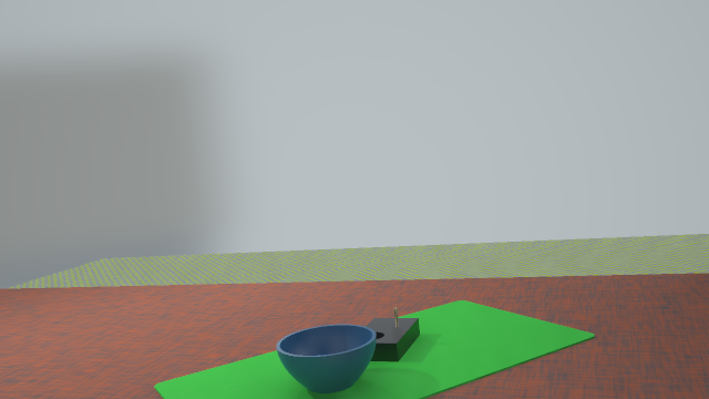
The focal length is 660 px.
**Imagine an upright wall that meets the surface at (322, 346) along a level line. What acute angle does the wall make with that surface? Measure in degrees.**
Approximately 27°.

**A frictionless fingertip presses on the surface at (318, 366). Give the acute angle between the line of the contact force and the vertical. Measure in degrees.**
Approximately 75°.

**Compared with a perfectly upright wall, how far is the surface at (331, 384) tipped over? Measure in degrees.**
Approximately 39°.

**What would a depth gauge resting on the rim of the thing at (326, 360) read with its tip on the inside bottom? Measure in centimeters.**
Approximately 5.7 cm.

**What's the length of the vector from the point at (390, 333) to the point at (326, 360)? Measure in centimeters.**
Approximately 19.6 cm.

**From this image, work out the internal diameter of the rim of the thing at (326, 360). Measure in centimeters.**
Approximately 12.4 cm.

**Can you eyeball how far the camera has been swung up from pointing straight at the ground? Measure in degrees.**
Approximately 84°.

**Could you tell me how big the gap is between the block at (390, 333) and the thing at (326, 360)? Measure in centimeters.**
Approximately 2.8 cm.

